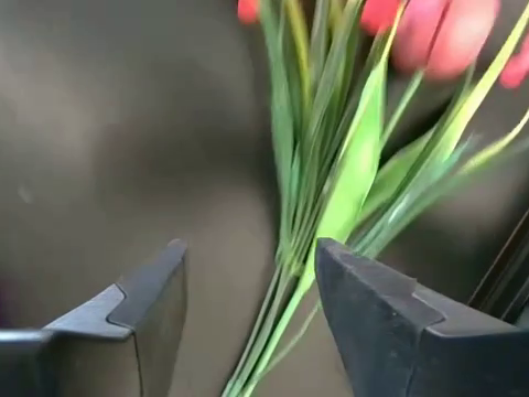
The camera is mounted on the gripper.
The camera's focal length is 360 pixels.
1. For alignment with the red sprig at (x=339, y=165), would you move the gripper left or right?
right
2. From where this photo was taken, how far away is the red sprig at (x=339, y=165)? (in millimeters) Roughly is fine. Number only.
165
